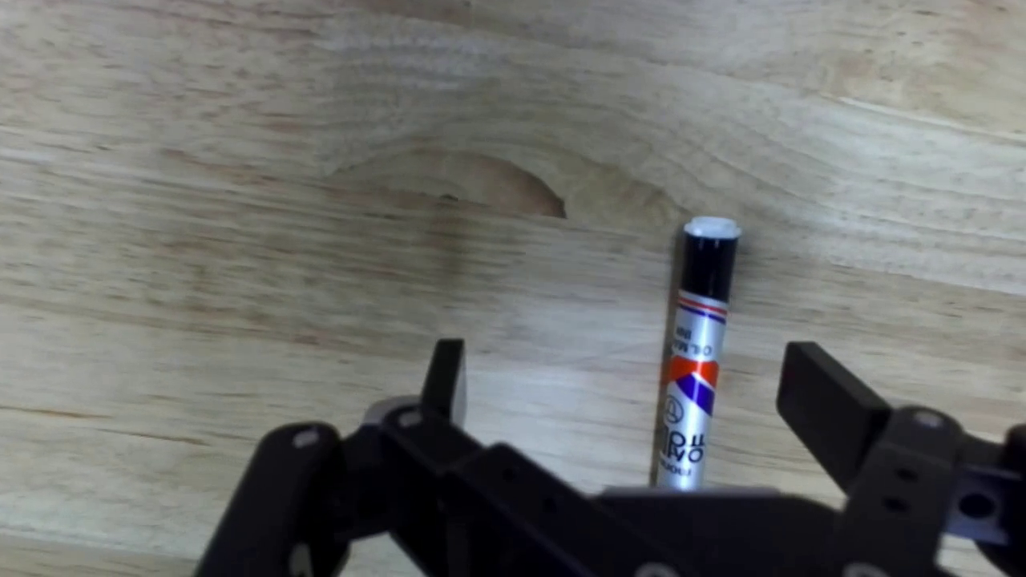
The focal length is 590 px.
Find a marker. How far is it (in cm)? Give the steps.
Location: (710, 233)
Opposite edges: (671, 349), (721, 356)
Size in pixels = √((721 − 671)² + (356 − 349)²) = 50 px
Real size ≈ 1.5 cm
Depth = focal length × real size / size in pixels = 590 × 1.5 / 50 = 17.7 cm
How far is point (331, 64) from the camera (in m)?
0.175
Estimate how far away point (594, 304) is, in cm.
19.7
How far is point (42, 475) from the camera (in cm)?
21.4
